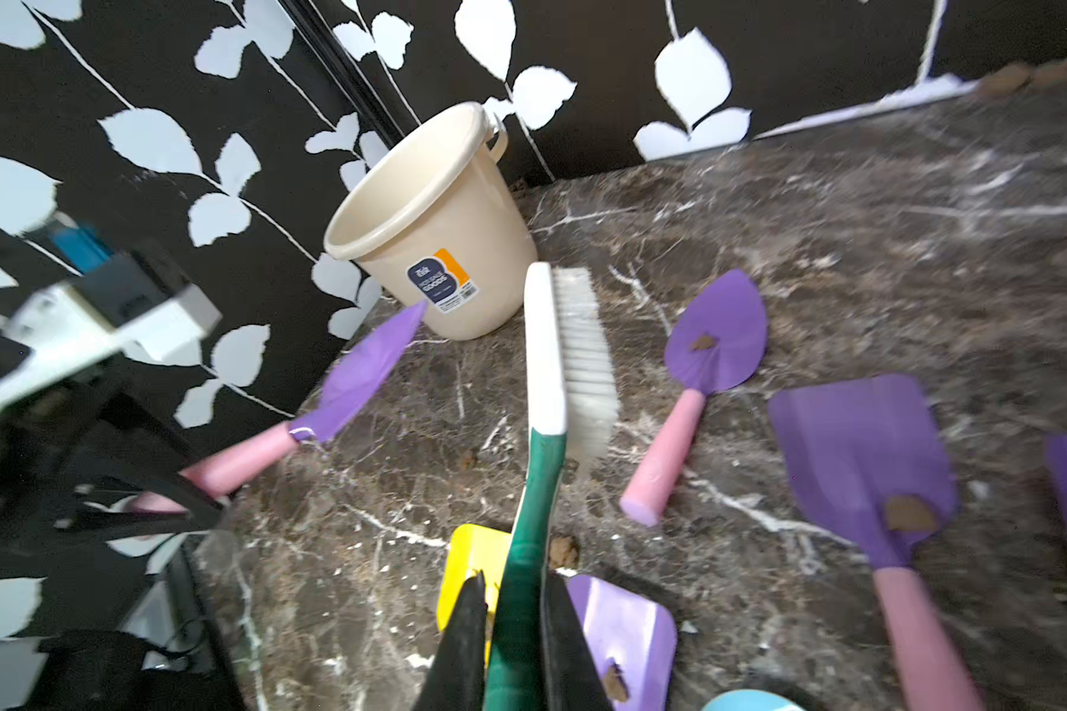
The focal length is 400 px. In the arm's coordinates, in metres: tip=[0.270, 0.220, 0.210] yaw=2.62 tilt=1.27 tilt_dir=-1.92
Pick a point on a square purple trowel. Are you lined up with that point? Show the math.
Square purple trowel: at (628, 625)
Going straight down, the gripper lands at: (509, 592)
Error right in the image ≈ -0.021 m (as if seen from straight overhead; perspective puts the point's pixel right of the landing spot)
Error up in the image ≈ 0.032 m (as if seen from straight overhead; perspective puts the point's pixel below the landing spot)
Image right, in the arm's axes = (cos(yaw), sin(yaw)) = (cos(2.62), sin(2.62)) = (-0.867, 0.498)
Image up, in the arm's axes = (-sin(yaw), cos(yaw)) = (-0.498, -0.867)
Move = error right * image right + error up * image up = -0.021 * (-0.867, 0.498) + 0.032 * (-0.498, -0.867) = (0.002, -0.038) m
New position = tip + move = (0.270, 0.220) + (0.002, -0.038) = (0.272, 0.182) m
Distance to move = sqrt(0.002^2 + (-0.038)^2) = 0.038 m
Lined up (within 0.02 m)? 0.038 >= 0.02, so no
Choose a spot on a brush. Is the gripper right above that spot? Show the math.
Brush: at (573, 398)
Going straight down, the gripper lands at: (509, 592)
Error right in the image ≈ 0.021 m
Error up in the image ≈ 0.049 m
Image right, in the arm's axes = (cos(yaw), sin(yaw)) = (cos(2.62), sin(2.62)) = (-0.867, 0.498)
Image up, in the arm's axes = (-sin(yaw), cos(yaw)) = (-0.498, -0.867)
Move = error right * image right + error up * image up = 0.021 * (-0.867, 0.498) + 0.049 * (-0.498, -0.867) = (-0.043, -0.032) m
New position = tip + move = (0.270, 0.220) + (-0.043, -0.032) = (0.227, 0.188) m
Distance to move = sqrt((-0.043)^2 + (-0.032)^2) = 0.054 m
Lined up (within 0.02 m)? 0.054 >= 0.02, so no
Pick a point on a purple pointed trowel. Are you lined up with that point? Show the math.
Purple pointed trowel: at (715, 346)
Going straight down, the gripper lands at: (509, 592)
Error right in the image ≈ 0.087 m
Error up in the image ≈ 0.206 m
Image right, in the arm's axes = (cos(yaw), sin(yaw)) = (cos(2.62), sin(2.62)) = (-0.867, 0.498)
Image up, in the arm's axes = (-sin(yaw), cos(yaw)) = (-0.498, -0.867)
Move = error right * image right + error up * image up = 0.087 * (-0.867, 0.498) + 0.206 * (-0.498, -0.867) = (-0.178, -0.135) m
New position = tip + move = (0.270, 0.220) + (-0.178, -0.135) = (0.092, 0.085) m
Distance to move = sqrt((-0.178)^2 + (-0.135)^2) = 0.223 m
Lined up (within 0.02 m)? 0.223 >= 0.02, so no
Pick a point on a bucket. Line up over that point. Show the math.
Bucket: at (431, 226)
Going straight down, the gripper lands at: (509, 592)
Error right in the image ≈ -0.105 m
Error up in the image ≈ 0.319 m
Image right, in the arm's axes = (cos(yaw), sin(yaw)) = (cos(2.62), sin(2.62)) = (-0.867, 0.498)
Image up, in the arm's axes = (-sin(yaw), cos(yaw)) = (-0.498, -0.867)
Move = error right * image right + error up * image up = -0.105 * (-0.867, 0.498) + 0.319 * (-0.498, -0.867) = (-0.068, -0.329) m
New position = tip + move = (0.270, 0.220) + (-0.068, -0.329) = (0.202, -0.109) m
Distance to move = sqrt((-0.068)^2 + (-0.329)^2) = 0.336 m
Lined up already (within 0.02 m)? 0.336 >= 0.02, so no
